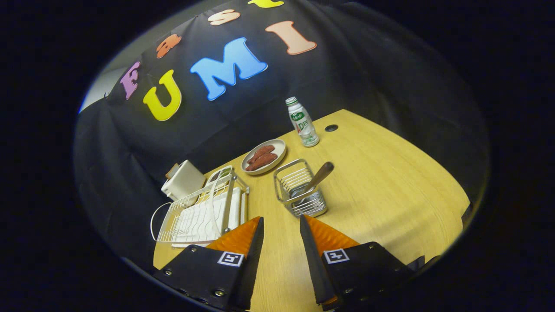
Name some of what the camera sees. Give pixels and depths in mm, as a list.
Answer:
- bench [390, 186]: 222 mm
- basket [298, 187]: 325 mm

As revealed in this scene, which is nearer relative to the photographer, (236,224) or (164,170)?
(236,224)

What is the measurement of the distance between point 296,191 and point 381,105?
731mm

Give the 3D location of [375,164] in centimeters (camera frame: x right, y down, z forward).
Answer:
(22.6, 0.7, 29.1)

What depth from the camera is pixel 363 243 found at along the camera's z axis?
162mm

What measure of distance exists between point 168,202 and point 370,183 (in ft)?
4.550

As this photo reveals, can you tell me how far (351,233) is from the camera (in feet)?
0.626

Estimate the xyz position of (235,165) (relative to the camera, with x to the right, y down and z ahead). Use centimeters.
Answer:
(-22.2, 2.3, 65.5)

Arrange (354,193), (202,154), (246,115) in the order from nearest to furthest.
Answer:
(354,193), (246,115), (202,154)

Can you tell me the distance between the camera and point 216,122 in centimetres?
66.8

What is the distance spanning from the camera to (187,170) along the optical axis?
583 mm

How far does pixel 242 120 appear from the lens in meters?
0.677

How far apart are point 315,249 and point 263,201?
0.981 feet

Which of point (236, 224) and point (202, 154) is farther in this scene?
point (202, 154)

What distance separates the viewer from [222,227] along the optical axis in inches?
9.26

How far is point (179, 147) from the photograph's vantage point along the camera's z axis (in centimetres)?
71.5

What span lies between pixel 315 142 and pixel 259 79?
44.1cm

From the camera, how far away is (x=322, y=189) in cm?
31.0
